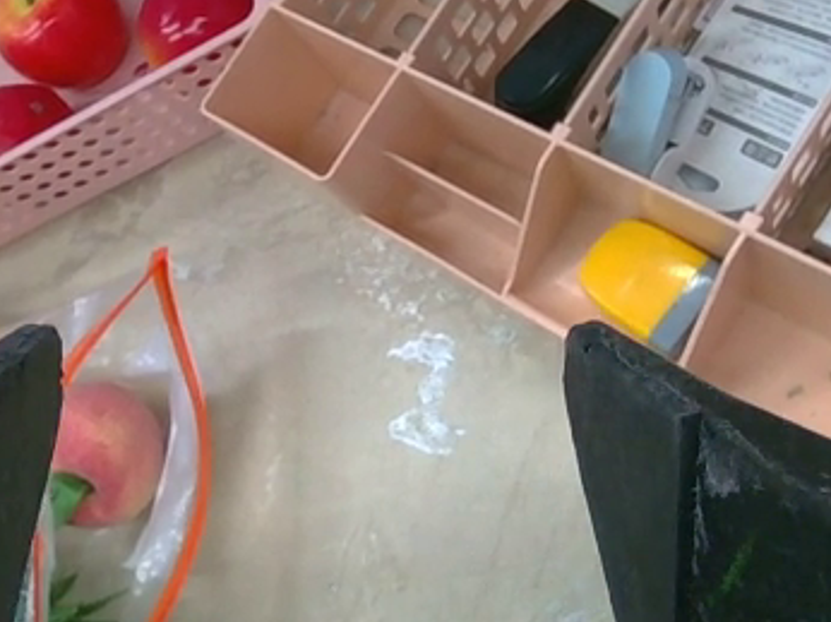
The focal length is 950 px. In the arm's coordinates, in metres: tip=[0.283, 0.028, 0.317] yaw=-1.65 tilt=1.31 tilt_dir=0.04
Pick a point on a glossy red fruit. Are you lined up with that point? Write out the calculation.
Glossy red fruit: at (10, 114)
Going straight down, the gripper lands at: (606, 523)
Offset right in the picture: about -0.289 m
Offset up in the picture: about 0.227 m
Picture right, in the arm's axes = (cos(yaw), sin(yaw)) = (cos(-1.65), sin(-1.65)) = (-0.079, -0.997)
Picture up, in the arm's axes = (-sin(yaw), cos(yaw)) = (0.997, -0.079)
Move = offset right * picture right + offset up * picture up = -0.289 * (-0.079, -0.997) + 0.227 * (0.997, -0.079) = (0.249, 0.270) m
New position = tip + move = (0.283, 0.028) + (0.249, 0.270) = (0.532, 0.298) m
Length of the move = sqrt(0.249^2 + 0.270^2) = 0.367 m
Lined up (within 0.02 m)? 0.367 >= 0.02, so no
